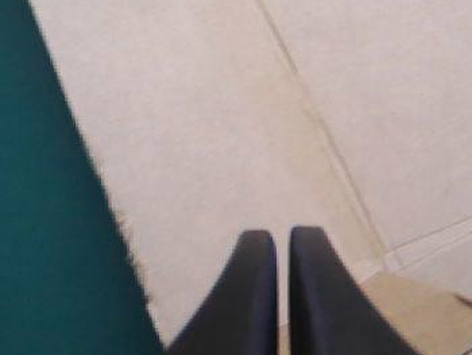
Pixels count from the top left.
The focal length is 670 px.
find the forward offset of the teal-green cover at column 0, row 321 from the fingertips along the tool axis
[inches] 5.6 in
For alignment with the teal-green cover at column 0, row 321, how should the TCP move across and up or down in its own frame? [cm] 12.1 cm left; 12.2 cm down
